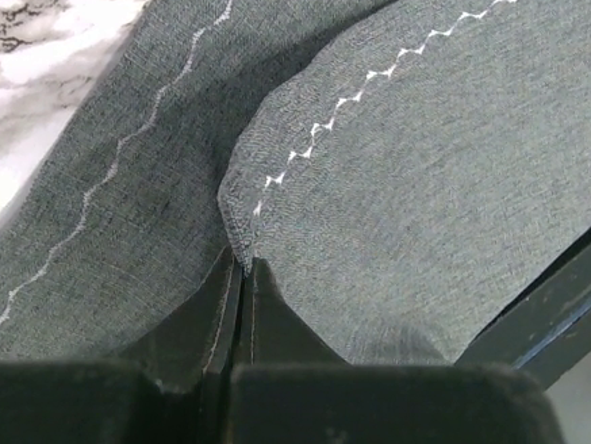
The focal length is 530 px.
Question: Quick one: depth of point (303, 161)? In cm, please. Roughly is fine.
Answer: Estimated at 22 cm.

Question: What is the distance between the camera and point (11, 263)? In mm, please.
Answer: Approximately 185 mm.

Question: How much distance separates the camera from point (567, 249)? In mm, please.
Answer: About 377 mm from the camera.

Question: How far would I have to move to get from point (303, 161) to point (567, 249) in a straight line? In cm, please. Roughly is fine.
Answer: 25 cm or so.

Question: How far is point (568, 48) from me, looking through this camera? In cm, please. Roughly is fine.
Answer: Close to 27 cm.

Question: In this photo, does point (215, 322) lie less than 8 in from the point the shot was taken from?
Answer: yep

